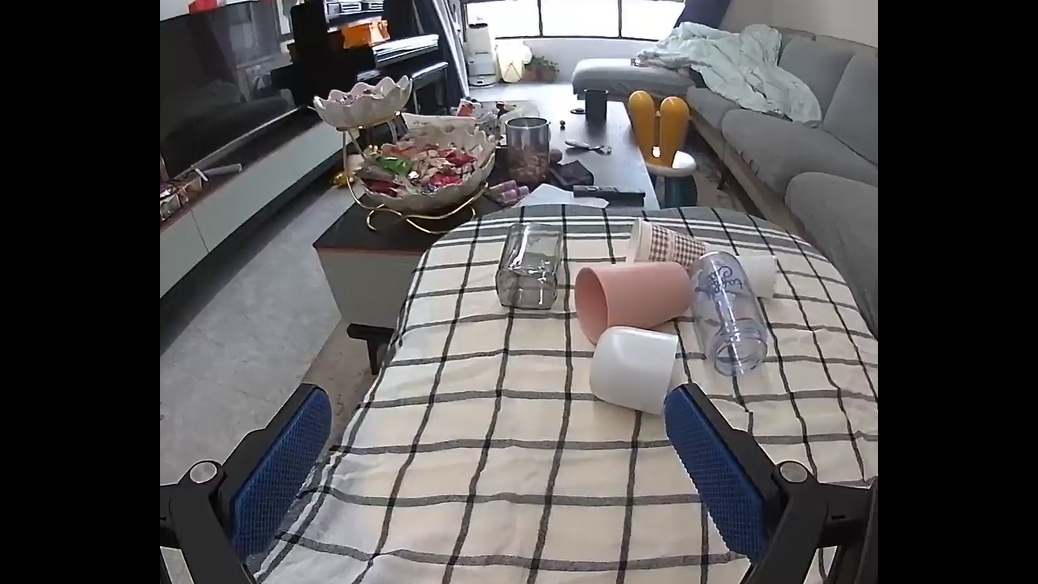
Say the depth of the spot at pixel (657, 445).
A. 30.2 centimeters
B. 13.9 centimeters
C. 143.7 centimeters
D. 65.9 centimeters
A
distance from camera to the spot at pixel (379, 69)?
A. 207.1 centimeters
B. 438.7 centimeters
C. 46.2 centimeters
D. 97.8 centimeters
A
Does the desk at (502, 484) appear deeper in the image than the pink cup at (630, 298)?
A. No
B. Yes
A
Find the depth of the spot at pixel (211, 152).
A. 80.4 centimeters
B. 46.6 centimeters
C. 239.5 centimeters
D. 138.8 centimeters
D
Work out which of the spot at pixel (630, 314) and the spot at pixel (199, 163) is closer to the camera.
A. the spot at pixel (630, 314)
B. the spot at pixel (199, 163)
A
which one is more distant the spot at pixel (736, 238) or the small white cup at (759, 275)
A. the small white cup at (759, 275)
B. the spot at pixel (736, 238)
B
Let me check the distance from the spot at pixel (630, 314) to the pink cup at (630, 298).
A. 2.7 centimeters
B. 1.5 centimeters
B
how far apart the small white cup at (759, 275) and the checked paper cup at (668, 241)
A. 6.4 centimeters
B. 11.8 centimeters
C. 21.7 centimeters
B
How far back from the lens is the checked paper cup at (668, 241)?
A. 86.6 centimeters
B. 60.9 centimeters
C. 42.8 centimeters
C
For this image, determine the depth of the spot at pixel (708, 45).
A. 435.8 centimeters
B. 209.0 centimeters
B
